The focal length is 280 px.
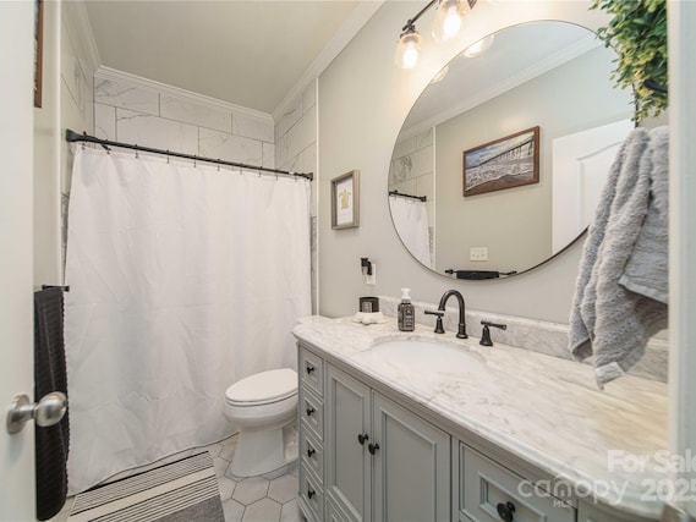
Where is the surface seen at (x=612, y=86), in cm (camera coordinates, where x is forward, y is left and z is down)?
(80, -74, -49)

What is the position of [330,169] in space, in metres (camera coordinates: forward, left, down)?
(1.92, 0.12, -0.63)

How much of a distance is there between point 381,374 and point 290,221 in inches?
59.6

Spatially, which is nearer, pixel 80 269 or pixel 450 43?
pixel 450 43

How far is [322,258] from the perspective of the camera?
6.82 ft

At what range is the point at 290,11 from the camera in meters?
1.55

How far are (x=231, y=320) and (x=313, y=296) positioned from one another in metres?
0.61

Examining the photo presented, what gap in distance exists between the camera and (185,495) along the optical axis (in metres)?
1.36

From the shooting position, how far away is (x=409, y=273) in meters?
1.38

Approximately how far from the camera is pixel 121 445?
152 cm

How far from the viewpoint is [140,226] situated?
5.22ft

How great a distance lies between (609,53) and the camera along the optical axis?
804 millimetres

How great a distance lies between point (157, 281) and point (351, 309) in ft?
3.85

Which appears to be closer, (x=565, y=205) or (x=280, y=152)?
(x=565, y=205)

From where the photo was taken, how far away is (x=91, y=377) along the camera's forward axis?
4.72 ft

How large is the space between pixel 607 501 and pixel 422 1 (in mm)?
1735

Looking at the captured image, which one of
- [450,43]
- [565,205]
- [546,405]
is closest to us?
[546,405]

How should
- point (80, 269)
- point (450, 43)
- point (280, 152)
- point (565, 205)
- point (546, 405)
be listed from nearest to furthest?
point (546, 405)
point (565, 205)
point (450, 43)
point (80, 269)
point (280, 152)

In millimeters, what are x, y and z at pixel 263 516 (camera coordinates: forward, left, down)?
(1267, 388, 1167)

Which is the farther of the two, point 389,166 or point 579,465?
point 389,166

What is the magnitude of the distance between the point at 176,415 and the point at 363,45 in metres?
2.44

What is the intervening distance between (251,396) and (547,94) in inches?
71.0

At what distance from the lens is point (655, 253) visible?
0.45m
